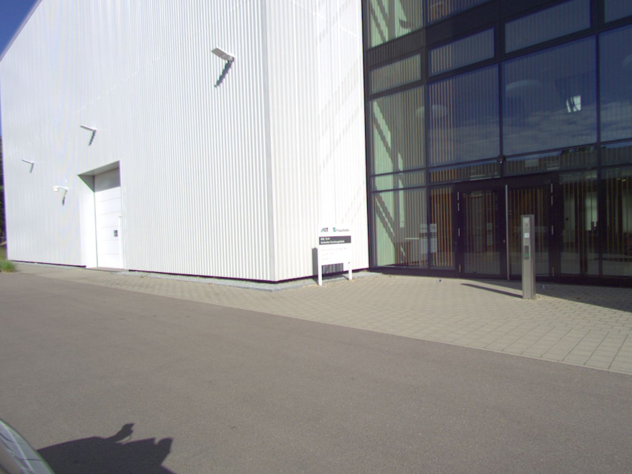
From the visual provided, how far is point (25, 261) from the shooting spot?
27.9m

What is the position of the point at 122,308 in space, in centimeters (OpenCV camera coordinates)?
(-386, 140, 846)

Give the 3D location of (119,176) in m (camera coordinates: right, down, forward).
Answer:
(-8.60, -2.60, 18.61)

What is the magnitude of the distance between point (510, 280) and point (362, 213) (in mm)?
4762

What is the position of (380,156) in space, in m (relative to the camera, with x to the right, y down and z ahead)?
(2.12, -2.56, 13.27)

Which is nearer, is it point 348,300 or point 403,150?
point 348,300

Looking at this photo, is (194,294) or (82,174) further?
(82,174)

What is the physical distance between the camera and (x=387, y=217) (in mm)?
13738

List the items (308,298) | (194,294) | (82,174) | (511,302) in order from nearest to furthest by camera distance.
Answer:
(511,302) < (308,298) < (194,294) < (82,174)

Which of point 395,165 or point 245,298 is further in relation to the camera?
point 395,165

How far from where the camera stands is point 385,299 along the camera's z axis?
7840 millimetres

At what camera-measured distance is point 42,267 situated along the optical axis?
2314 cm

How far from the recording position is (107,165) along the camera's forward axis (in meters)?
17.7

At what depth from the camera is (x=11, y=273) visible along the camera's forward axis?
19.5 meters

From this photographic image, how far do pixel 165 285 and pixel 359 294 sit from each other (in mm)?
6186

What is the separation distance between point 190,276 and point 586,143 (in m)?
11.4

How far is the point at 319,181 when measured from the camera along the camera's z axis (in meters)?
11.5

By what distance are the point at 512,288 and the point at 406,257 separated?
243 inches

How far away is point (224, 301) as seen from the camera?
334 inches

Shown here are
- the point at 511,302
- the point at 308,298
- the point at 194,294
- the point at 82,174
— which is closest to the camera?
the point at 511,302

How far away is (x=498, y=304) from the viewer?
22.6ft

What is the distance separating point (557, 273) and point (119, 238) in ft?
56.2

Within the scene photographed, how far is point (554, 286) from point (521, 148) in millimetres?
3357
